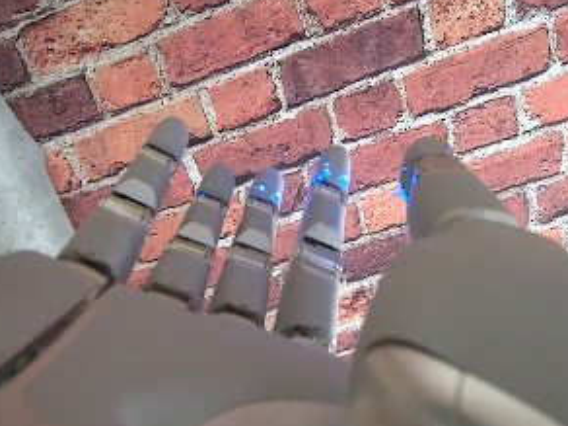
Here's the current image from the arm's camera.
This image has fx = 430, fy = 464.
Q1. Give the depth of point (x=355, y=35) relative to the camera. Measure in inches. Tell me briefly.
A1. Point (x=355, y=35) appears at a camera distance of 21.5 inches.

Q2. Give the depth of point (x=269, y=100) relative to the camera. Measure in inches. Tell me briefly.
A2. Point (x=269, y=100) appears at a camera distance of 22.7 inches.

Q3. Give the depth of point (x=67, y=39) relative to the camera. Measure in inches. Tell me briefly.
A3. Point (x=67, y=39) appears at a camera distance of 21.5 inches.

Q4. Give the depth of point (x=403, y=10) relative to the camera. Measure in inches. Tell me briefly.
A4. Point (x=403, y=10) appears at a camera distance of 21.2 inches.

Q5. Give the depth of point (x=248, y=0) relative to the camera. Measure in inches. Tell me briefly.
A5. Point (x=248, y=0) appears at a camera distance of 21.0 inches.

